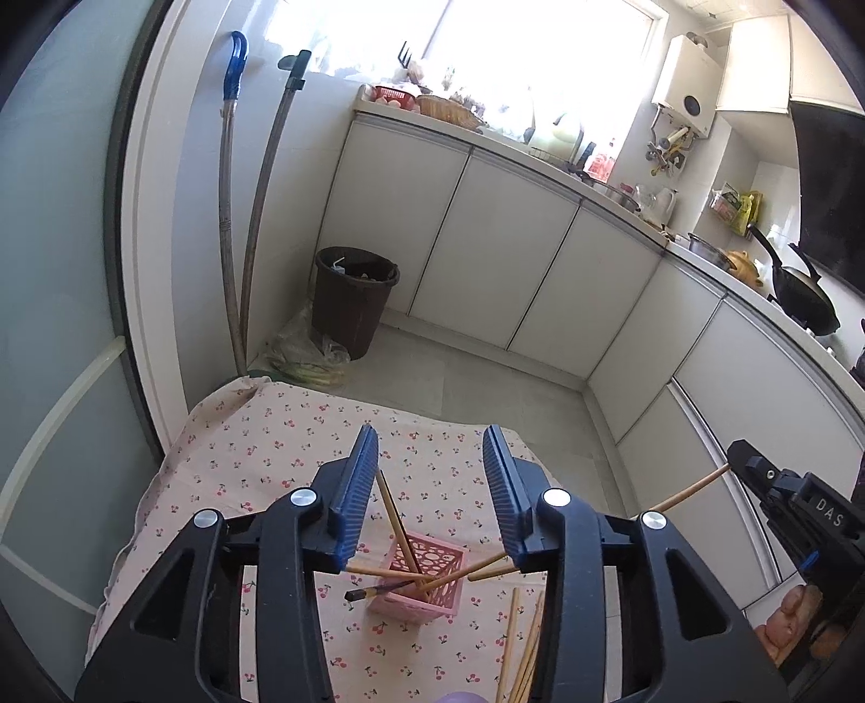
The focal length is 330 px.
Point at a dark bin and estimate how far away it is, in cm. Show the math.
Pixel: (350, 301)
Edge pixels: (315, 285), (380, 314)
Size in pixels = √((380 − 315)² + (314 − 285)²) = 71 px
Actual size ≈ 21.2 cm
Distance = focal length × actual size / size in pixels = 330 × 21.2 / 71 = 98.5 cm
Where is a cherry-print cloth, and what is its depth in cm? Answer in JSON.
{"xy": [257, 440], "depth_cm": 41.7}
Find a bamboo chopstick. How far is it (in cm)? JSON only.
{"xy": [514, 596], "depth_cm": 34.4}
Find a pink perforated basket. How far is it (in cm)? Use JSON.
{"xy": [439, 557], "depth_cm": 30.3}
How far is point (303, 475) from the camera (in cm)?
39.9
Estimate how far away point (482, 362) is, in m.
1.32
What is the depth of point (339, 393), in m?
0.92
